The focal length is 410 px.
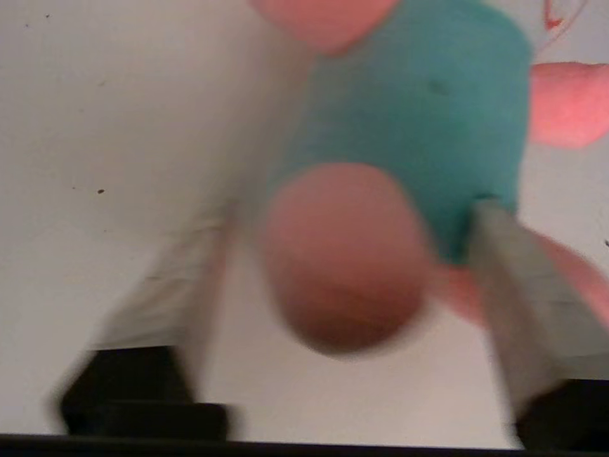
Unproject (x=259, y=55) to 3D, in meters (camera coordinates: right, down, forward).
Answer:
(-0.017, -0.066, 0.158)

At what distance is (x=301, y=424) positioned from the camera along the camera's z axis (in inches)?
5.70

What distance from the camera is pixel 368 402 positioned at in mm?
151

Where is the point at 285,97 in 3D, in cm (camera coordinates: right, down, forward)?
(-0.7, -5.0, 15.8)

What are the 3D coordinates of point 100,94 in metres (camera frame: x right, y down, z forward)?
(-0.071, -0.046, 0.143)

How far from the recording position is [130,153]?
14.3 cm

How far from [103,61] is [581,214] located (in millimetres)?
211

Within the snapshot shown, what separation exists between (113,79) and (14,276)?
7.4 cm

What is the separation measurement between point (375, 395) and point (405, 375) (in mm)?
14

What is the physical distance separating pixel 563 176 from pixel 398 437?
138 millimetres

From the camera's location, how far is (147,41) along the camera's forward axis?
14.7cm

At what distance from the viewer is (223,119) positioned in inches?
5.95

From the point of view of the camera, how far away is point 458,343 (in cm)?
16.4

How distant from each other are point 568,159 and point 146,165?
0.186m

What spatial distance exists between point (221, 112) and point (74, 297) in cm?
8.1

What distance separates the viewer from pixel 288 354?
147 mm

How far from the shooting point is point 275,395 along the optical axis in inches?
5.68

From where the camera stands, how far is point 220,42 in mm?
154
